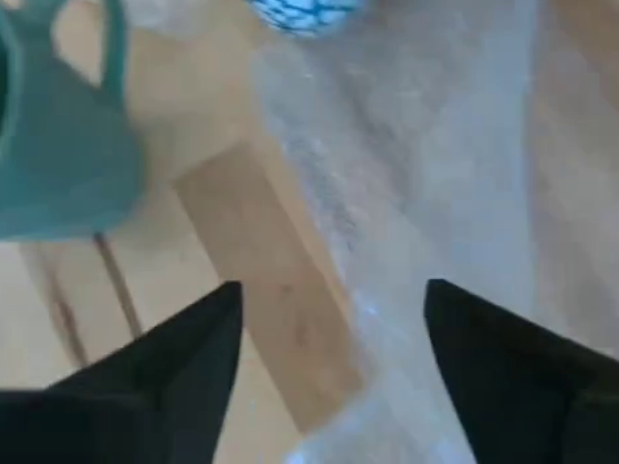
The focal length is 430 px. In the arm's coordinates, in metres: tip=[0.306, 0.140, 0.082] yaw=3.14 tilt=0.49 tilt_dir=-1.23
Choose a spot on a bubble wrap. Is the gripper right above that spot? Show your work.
Bubble wrap: at (483, 181)
Where the gripper would land: (360, 287)
Error right in the image ≈ 0.057 m
Error up in the image ≈ 0.049 m
Image right, in the arm's axes = (cos(yaw), sin(yaw)) = (cos(3.14), sin(3.14)) = (-1.000, 0.002)
Image up, in the arm's axes = (-sin(yaw), cos(yaw)) = (-0.002, -1.000)
Move = error right · image right + error up · image up = 0.057 · (-1.000, 0.002) + 0.049 · (-0.002, -1.000) = (-0.057, -0.049) m
Target = tip + move = (0.306, 0.140) + (-0.057, -0.049) = (0.249, 0.091) m
Distance to move = √((-0.057)² + (-0.049)²) = 0.075 m
Lined up (within 0.02 m)? 0.075 ≥ 0.02, so no
